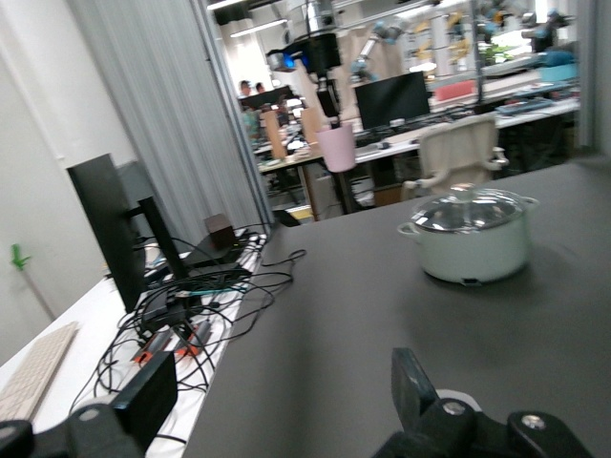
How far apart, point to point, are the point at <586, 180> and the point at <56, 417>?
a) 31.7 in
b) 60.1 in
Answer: b
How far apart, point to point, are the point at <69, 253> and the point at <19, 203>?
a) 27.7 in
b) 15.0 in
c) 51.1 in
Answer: b
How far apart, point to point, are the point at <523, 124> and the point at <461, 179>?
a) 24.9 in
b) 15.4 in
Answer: a
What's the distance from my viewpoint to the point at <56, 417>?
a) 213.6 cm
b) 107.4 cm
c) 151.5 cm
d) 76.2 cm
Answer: d
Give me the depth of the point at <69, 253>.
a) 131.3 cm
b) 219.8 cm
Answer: b
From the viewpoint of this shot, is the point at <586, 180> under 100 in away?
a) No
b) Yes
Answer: b
